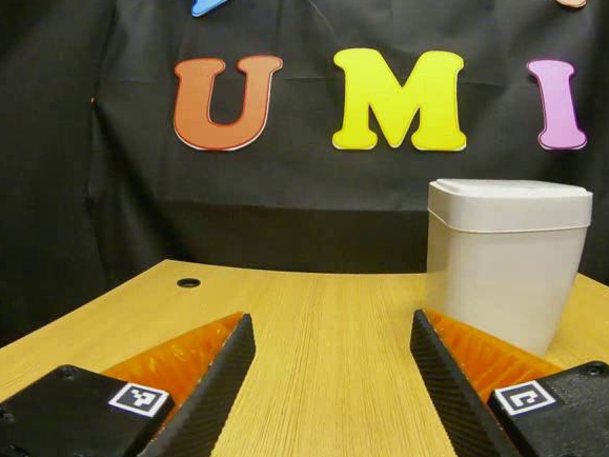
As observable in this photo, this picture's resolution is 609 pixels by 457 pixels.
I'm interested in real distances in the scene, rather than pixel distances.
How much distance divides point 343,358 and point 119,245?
0.730m

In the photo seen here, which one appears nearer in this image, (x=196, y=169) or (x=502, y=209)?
(x=502, y=209)

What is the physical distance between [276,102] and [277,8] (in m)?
0.334

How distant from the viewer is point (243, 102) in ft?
2.612

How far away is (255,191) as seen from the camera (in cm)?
81.3

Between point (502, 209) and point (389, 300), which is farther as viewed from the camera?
point (389, 300)

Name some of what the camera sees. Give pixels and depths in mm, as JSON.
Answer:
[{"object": "white garbage bin", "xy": [506, 269], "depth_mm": 325}, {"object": "wooden desk", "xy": [322, 401], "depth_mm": 356}]

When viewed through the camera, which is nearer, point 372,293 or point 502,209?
point 502,209

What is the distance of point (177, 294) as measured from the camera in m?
0.654

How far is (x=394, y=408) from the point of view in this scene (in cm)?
33.5

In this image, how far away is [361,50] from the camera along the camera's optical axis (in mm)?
757

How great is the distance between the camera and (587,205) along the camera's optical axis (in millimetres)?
290

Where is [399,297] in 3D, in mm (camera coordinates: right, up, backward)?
(190, -166, -662)

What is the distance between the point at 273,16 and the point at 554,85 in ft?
2.815

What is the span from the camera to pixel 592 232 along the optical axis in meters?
0.701

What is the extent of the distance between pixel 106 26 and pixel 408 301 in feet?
3.826

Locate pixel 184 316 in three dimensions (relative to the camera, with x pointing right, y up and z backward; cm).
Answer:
(-21.5, -18.4, -56.1)

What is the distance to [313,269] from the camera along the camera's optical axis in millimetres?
826
